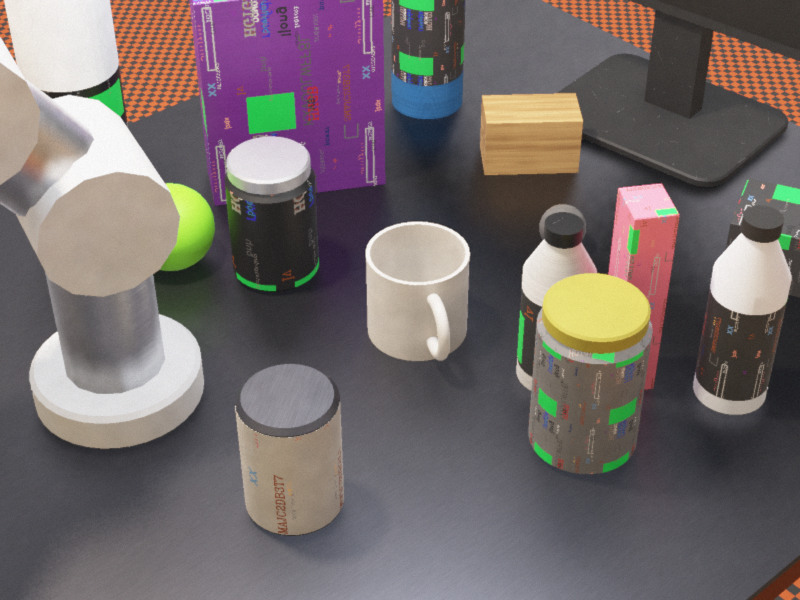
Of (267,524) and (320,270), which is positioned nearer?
(267,524)

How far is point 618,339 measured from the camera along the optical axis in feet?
3.261

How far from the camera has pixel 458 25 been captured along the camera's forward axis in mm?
1426

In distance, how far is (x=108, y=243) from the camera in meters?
0.993

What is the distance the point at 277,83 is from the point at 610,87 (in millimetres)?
404

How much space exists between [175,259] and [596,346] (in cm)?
42.5

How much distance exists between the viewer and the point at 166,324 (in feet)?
3.826

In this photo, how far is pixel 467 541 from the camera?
1029 millimetres

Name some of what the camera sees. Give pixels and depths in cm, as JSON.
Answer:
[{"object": "bottle", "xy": [744, 316], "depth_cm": 106.7}, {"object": "mug", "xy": [417, 306], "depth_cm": 114.5}]

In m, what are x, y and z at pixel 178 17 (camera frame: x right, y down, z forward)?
(-0.549, -0.700, 3.486)

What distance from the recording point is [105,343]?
106.8 centimetres

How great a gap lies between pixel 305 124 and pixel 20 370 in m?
0.352

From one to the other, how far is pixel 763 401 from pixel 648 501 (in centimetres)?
15.2

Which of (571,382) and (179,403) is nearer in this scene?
(571,382)

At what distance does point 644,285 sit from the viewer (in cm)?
108.1

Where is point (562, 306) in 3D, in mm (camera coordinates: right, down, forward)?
(118, 5, 1020)

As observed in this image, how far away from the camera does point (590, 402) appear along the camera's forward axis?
1.025 meters
